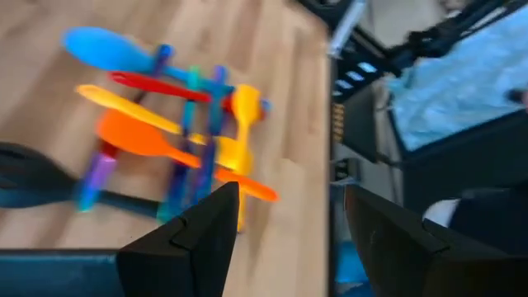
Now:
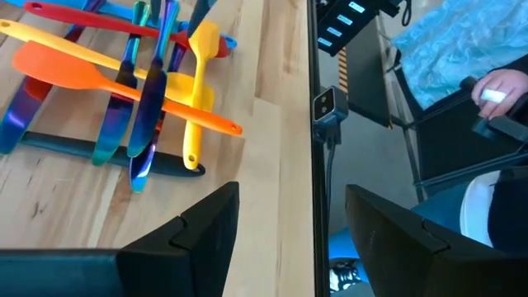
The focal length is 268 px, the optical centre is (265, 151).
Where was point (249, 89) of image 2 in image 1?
[279, 151]
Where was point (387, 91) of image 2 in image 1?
[376, 130]
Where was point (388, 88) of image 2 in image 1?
[378, 127]
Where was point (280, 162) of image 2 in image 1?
[301, 221]
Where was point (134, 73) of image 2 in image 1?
[189, 138]
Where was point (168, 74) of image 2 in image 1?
[217, 139]
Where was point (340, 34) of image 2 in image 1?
[349, 86]
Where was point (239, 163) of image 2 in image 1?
[267, 221]
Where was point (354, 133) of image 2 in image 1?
hidden
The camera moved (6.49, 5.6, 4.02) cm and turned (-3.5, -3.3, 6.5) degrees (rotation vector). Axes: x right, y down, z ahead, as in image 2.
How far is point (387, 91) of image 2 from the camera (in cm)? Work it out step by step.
Same point in image 1: (376, 130)
Lens distortion: small
With the camera's turn undone = (376, 130) rotated by (3.5, 3.3, -6.5) degrees = (391, 99)
Shift in y = 99 - 91 = 8 px, too small to triangulate
Depth ≈ 226.0 cm
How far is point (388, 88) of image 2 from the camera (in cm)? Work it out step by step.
Same point in image 1: (378, 127)
Lens distortion: small
With the camera's turn undone = (378, 127) rotated by (3.5, 3.3, -6.5) degrees = (393, 96)
Shift in y = 96 - 88 = 8 px, too small to triangulate
Depth ≈ 230.8 cm
